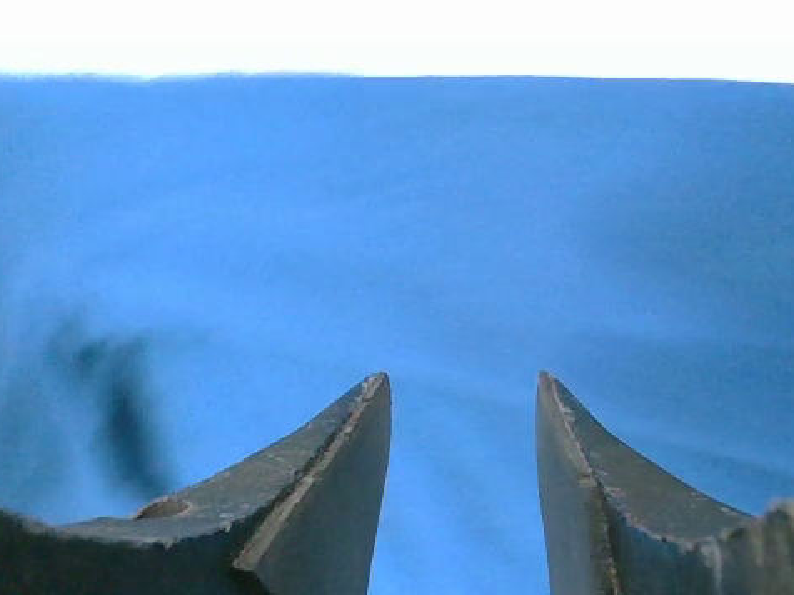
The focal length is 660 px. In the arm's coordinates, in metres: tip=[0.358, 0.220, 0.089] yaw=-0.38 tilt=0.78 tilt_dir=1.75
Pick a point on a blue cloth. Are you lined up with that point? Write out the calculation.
Blue cloth: at (758, 272)
Where the gripper would land if it went straight down: (574, 321)
Gap right in the image ≈ 0.053 m
Gap up in the image ≈ 0.020 m
Image right, in the arm's axes = (cos(yaw), sin(yaw)) = (cos(-0.38), sin(-0.38)) = (0.929, -0.371)
Image up, in the arm's axes = (-sin(yaw), cos(yaw)) = (0.371, 0.929)
Move = gap right × image right + gap up × image up = 0.053 × (0.929, -0.371) + 0.020 × (0.371, 0.929) = (0.057, -0.001) m
Goal = tip + move = (0.358, 0.220) + (0.057, -0.001) = (0.415, 0.219) m
Distance to move = √(0.057² + (-0.001)²) = 0.057 m
Lined up (within 0.02 m)? 0.057 ≥ 0.02, so no
